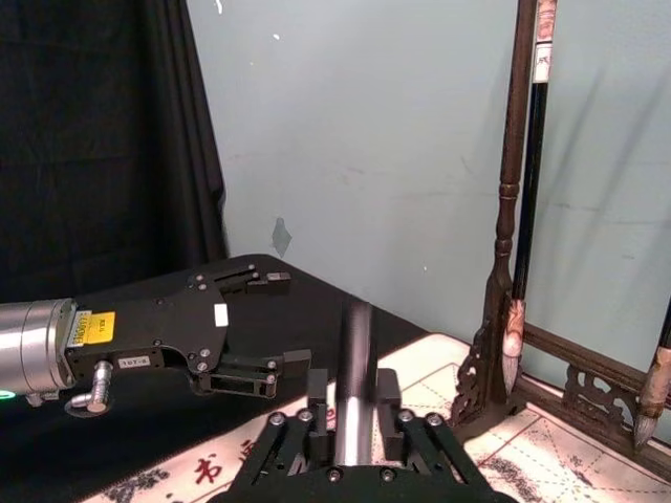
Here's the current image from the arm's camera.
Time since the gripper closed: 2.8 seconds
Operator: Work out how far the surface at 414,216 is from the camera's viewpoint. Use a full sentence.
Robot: The z-distance from the camera to the surface at 414,216 is 500 millimeters.
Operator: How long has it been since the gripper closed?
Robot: It has been 2.8 seconds since the gripper closed.
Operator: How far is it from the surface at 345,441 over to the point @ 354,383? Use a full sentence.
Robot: The distance from the surface at 345,441 to the point @ 354,383 is 21 millimeters.
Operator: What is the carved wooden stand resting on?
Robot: The carved wooden stand is on a pale sheet printed with lines and Chinese characters.
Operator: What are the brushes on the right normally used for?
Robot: Calligraphy or ink painting
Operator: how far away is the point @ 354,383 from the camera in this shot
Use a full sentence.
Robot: From the lens, the point @ 354,383 is about 157 millimeters away.
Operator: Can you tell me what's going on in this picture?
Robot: A gripper in the foreground holds a dark, shiny cylindrical object near a wooden stand with hanging brushes, while another robot gripper reaches in from the left over a black surface.
